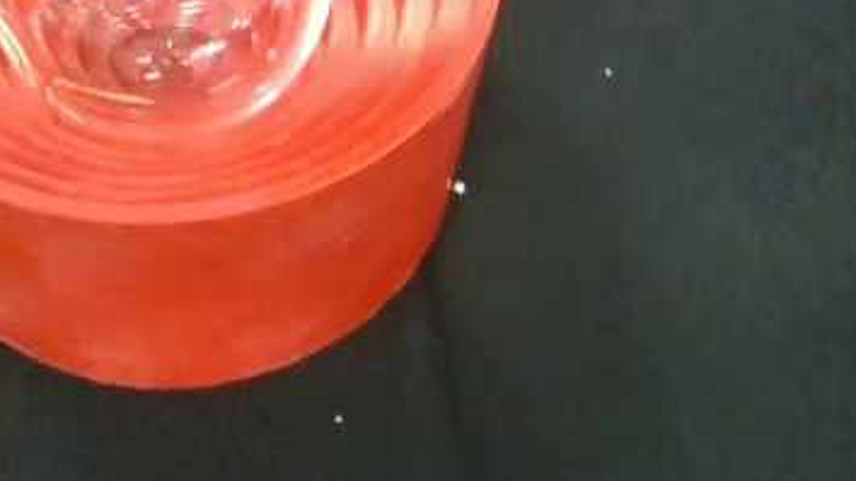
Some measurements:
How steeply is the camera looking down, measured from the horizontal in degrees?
61°
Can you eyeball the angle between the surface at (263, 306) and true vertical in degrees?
4°
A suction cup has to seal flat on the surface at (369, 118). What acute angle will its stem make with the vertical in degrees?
38°
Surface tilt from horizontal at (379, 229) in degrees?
87°
